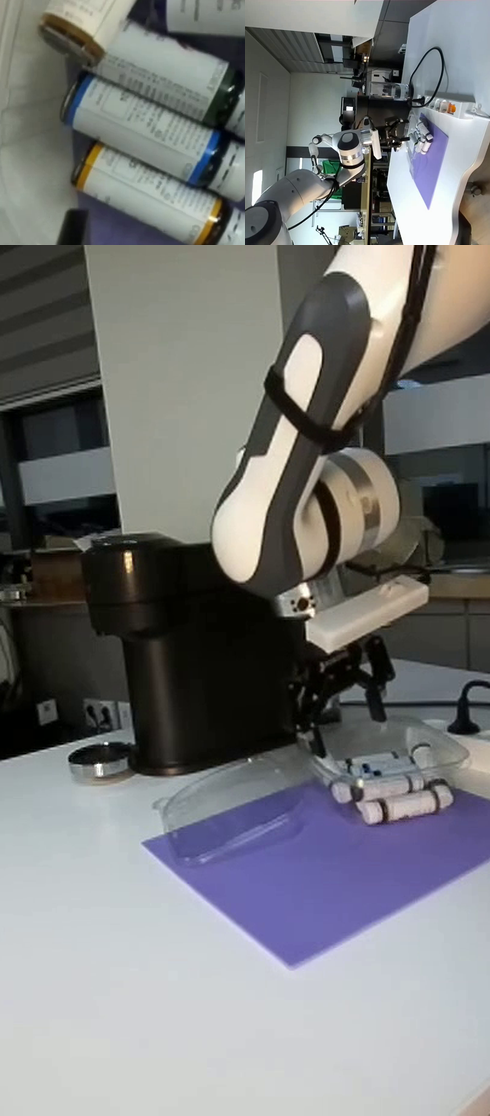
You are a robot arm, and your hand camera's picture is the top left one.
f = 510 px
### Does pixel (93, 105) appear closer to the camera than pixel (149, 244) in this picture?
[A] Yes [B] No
A

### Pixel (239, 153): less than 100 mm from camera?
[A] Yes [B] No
B

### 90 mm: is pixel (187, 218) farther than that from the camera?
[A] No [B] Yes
B

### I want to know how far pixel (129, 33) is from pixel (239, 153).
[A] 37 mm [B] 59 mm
B

